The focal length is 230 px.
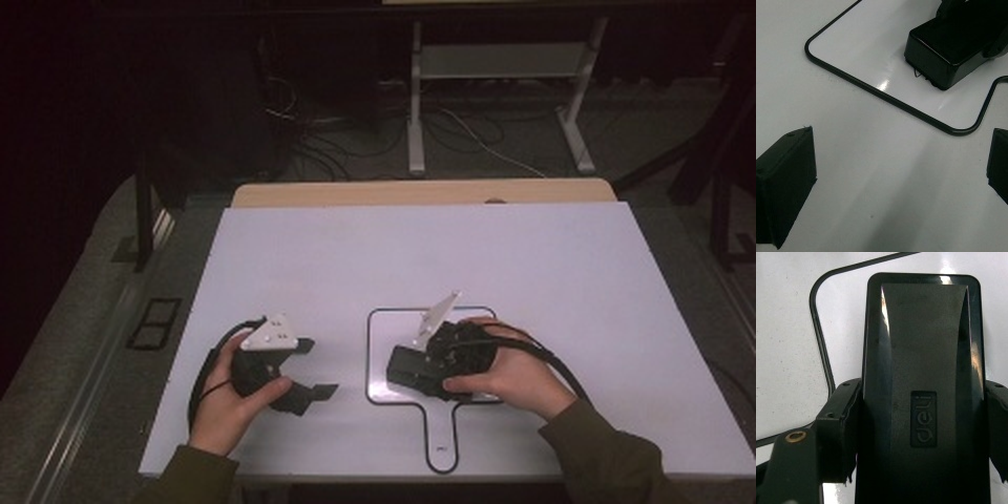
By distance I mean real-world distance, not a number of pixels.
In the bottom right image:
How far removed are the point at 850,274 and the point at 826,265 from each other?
18 mm

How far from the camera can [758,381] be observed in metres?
0.127

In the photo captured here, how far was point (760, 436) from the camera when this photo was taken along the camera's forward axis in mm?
121

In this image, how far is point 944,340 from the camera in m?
0.077

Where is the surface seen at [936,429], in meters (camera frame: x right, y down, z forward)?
(0.017, 0.017, 0.072)

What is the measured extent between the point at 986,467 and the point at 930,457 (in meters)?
0.019

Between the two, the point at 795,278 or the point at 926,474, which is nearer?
the point at 926,474

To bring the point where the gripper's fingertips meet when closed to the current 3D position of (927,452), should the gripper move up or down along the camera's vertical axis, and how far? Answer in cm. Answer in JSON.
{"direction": "down", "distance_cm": 1.7}

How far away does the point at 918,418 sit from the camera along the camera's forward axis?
73 mm

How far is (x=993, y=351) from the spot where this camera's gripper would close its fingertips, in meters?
0.049

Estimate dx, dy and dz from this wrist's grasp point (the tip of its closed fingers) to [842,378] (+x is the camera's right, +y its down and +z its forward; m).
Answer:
(-0.036, -0.006, 0.010)

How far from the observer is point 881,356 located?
0.079 meters

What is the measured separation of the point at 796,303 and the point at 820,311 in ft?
0.056

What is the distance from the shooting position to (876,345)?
0.081 m

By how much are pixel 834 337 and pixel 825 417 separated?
0.071 meters

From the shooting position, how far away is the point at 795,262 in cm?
14.1

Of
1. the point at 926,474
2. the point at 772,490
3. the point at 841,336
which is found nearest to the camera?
the point at 772,490

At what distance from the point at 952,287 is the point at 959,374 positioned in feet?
0.106

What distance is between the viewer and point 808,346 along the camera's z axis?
0.129 metres

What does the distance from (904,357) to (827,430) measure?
3.4 cm

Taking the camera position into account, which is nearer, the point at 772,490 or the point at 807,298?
the point at 772,490

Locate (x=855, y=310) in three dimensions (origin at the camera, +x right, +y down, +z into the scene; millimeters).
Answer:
(-15, -38, 129)

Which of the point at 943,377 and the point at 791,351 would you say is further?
the point at 791,351

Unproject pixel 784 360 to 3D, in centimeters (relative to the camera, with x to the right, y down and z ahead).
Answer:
(-5.3, -1.0, 12.9)

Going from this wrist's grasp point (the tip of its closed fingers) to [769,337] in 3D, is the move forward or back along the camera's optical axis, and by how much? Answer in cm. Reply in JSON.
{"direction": "forward", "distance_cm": 2.1}

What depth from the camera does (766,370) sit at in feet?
0.421

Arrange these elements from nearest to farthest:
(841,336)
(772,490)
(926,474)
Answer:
(772,490), (926,474), (841,336)
